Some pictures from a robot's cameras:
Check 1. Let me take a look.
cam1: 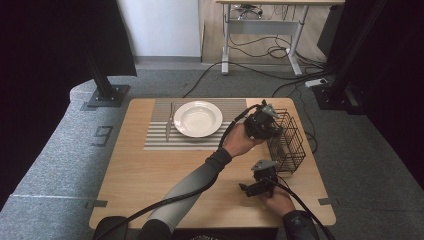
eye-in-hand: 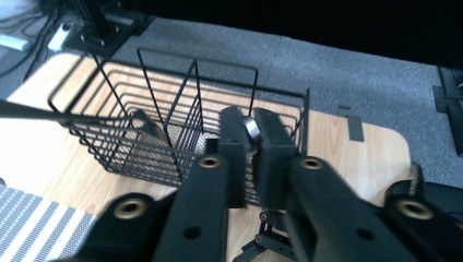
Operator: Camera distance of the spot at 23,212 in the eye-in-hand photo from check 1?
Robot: 0.274 m
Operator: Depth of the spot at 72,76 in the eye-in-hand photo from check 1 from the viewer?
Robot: 0.392 m
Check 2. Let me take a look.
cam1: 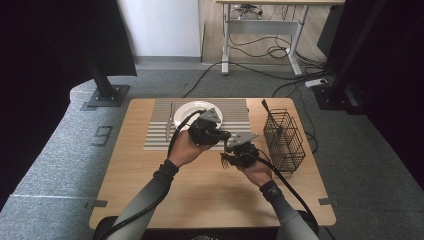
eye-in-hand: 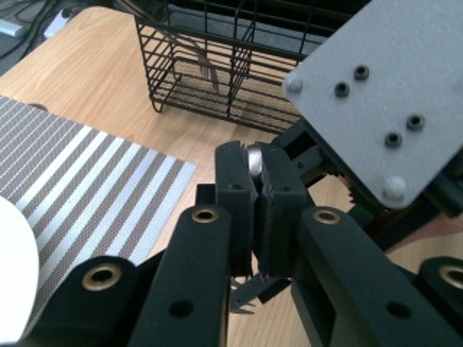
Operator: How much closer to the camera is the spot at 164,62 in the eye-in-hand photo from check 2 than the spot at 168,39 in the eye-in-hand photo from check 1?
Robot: 1.032 m
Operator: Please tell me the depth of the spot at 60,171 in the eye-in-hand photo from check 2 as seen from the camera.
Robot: 0.338 m
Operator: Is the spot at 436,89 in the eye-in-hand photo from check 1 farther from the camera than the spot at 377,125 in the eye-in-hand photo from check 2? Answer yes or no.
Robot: yes
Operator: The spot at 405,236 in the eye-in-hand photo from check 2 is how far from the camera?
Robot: 0.139 m
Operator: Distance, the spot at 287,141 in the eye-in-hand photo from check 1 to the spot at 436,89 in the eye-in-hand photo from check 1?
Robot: 1.617 m
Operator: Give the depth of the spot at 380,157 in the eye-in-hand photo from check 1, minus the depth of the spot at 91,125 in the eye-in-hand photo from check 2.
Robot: -0.050 m
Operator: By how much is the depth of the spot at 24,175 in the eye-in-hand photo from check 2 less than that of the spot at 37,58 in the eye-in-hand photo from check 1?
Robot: 0.940 m
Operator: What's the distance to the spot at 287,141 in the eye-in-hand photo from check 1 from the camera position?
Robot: 0.087 m
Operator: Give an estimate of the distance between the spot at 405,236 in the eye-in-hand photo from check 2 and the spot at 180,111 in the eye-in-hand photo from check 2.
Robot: 0.311 m
